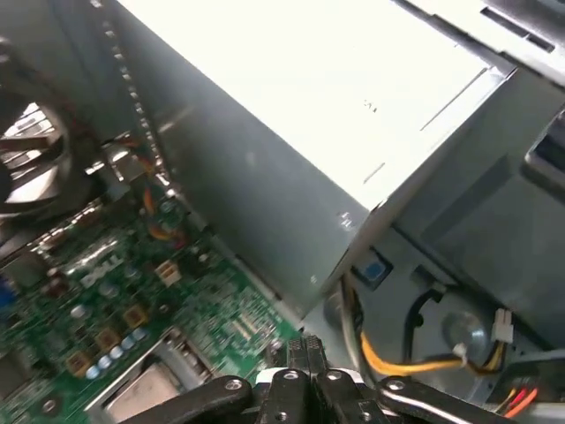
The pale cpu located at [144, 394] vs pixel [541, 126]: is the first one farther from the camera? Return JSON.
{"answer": true}
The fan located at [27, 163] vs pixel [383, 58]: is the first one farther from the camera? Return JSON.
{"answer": true}
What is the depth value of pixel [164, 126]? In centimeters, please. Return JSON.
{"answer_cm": 18.1}
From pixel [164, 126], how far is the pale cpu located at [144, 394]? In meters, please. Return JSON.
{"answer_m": 0.143}
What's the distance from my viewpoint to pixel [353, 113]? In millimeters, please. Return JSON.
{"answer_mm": 106}
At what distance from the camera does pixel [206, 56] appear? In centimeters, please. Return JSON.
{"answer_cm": 11.4}
